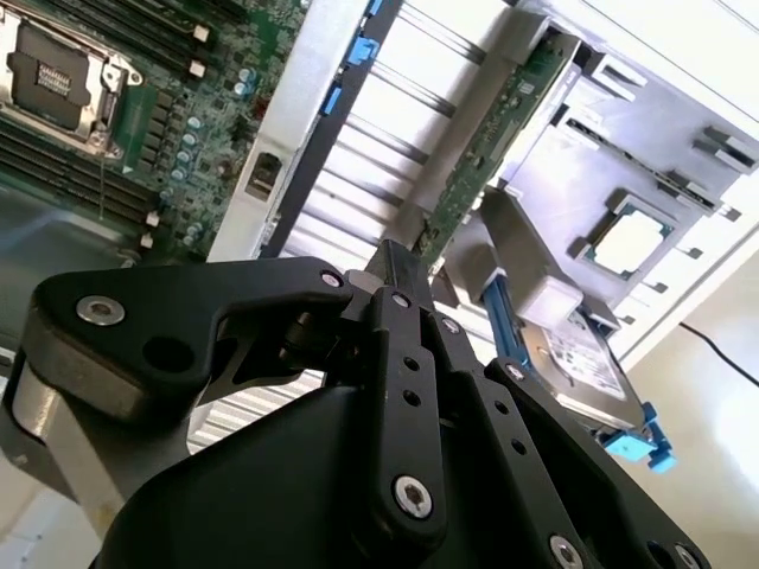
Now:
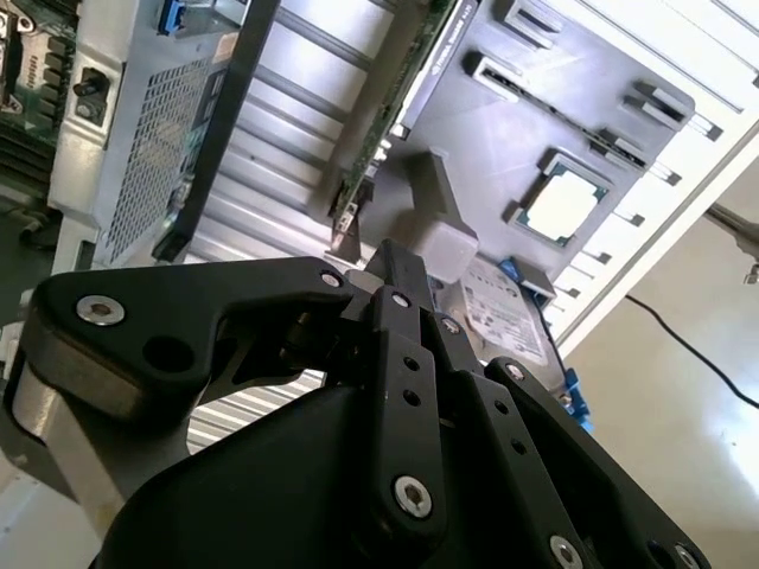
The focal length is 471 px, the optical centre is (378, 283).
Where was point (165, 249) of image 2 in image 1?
hidden
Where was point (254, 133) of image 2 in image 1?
[336, 173]
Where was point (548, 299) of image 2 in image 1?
[613, 330]
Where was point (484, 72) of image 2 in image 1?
[567, 122]
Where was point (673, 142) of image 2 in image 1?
[736, 182]
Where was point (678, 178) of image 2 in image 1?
[738, 214]
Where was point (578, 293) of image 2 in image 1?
[633, 320]
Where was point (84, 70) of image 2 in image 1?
[260, 155]
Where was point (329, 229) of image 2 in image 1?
hidden
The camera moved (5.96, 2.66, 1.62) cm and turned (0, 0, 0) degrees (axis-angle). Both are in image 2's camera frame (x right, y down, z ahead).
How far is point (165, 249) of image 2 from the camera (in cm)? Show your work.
In image 1: hidden, so can't triangulate
Depth ≈ 34.2 cm
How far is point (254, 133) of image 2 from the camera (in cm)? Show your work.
In image 1: (336, 173)
Lens distortion: small
Corrected for the turn = (336, 173) rotated by (0, 0, 0) degrees = (336, 173)
Parallax in x = 336 - 254 = 82 px
Pixels from centre = 336 - 378 = -42 px
Depth = (focal length · move right - pixels from centre · move ahead) / parallax = (471 · 5.96 - (-42) · 1.62) / 82 = (2807.16 - (-68.04)) / 82 = 2875.2 / 82 = 35.1 cm
